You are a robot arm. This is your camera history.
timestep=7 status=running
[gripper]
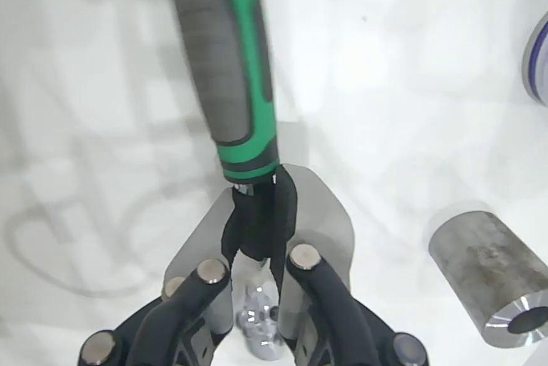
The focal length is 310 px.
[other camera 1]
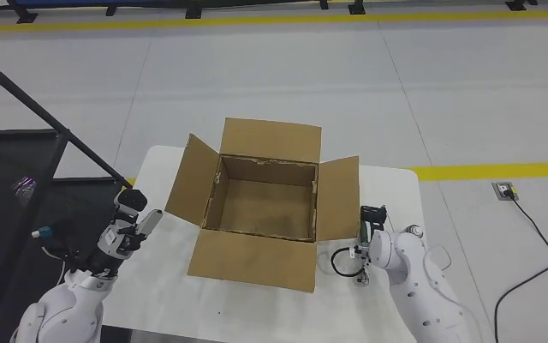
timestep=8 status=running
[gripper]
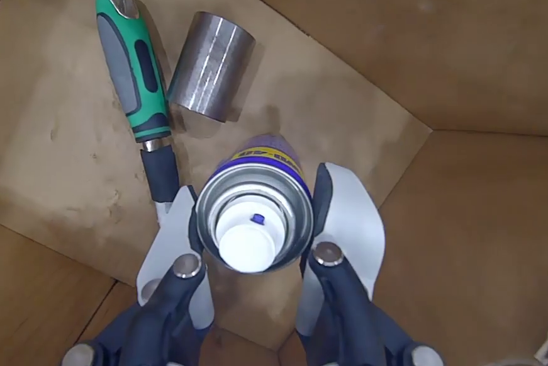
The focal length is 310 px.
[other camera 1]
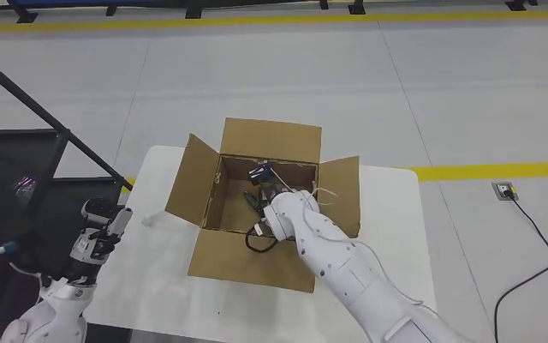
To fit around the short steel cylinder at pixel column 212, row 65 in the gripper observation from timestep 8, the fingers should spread 39mm.
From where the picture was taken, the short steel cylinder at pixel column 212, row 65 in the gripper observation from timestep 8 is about 181mm away.
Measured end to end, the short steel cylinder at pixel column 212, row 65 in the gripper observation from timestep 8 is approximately 57mm.
